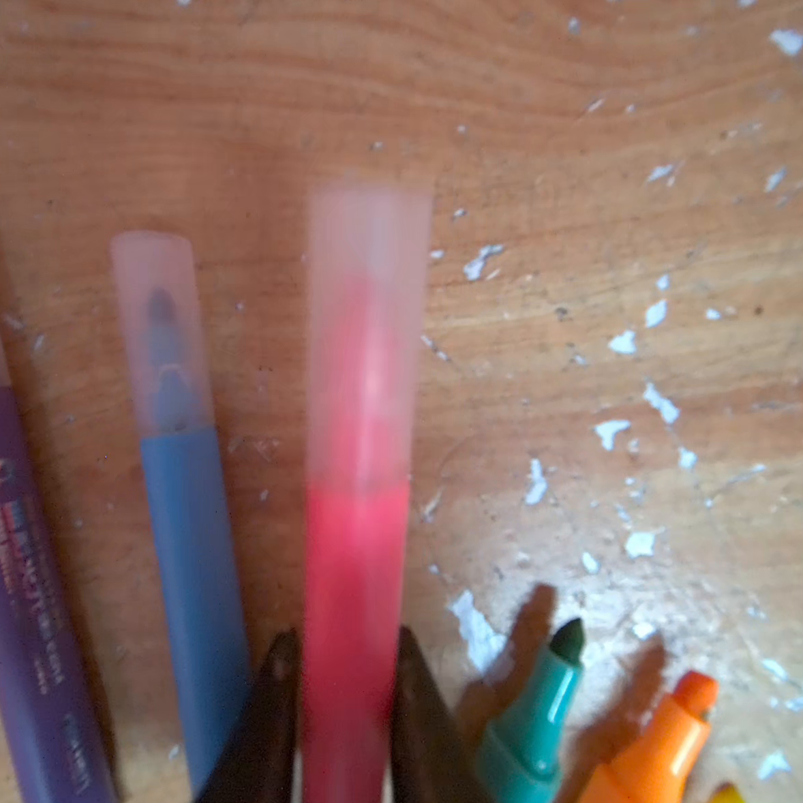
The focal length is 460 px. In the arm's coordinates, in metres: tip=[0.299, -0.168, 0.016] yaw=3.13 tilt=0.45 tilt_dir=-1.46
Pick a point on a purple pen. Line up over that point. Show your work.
Purple pen: at (7, 567)
Spot straight below the gripper: (330, 659)
Error right in the image: about -0.065 m
Error up in the image: about 0.018 m
Image right, in the arm's axes = (cos(yaw), sin(yaw)) = (cos(3.13), sin(3.13)) = (-1.000, 0.012)
Image up, in the arm's axes = (-sin(yaw), cos(yaw)) = (-0.012, -1.000)
Move = error right * image right + error up * image up = -0.065 * (-1.000, 0.012) + 0.018 * (-0.012, -1.000) = (0.065, -0.019) m
Target = tip + move = (0.299, -0.168) + (0.065, -0.019) = (0.364, -0.187) m
Distance to move = sqrt(0.065^2 + (-0.019)^2) = 0.068 m
Lined up before the move (within 0.02 m)? 0.068 >= 0.02, so no
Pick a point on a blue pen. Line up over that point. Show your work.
Blue pen: at (191, 581)
Spot straight below the gripper: (330, 659)
Error right in the image: about -0.027 m
Error up in the image: about 0.017 m
Image right, in the arm's axes = (cos(yaw), sin(yaw)) = (cos(3.13), sin(3.13)) = (-1.000, 0.012)
Image up, in the arm's axes = (-sin(yaw), cos(yaw)) = (-0.012, -1.000)
Move = error right * image right + error up * image up = -0.027 * (-1.000, 0.012) + 0.017 * (-0.012, -1.000) = (0.027, -0.017) m
Target = tip + move = (0.299, -0.168) + (0.027, -0.017) = (0.326, -0.185) m
Distance to move = sqrt(0.027^2 + (-0.017)^2) = 0.032 m
Lined up before the move (within 0.02 m)? 0.032 >= 0.02, so no
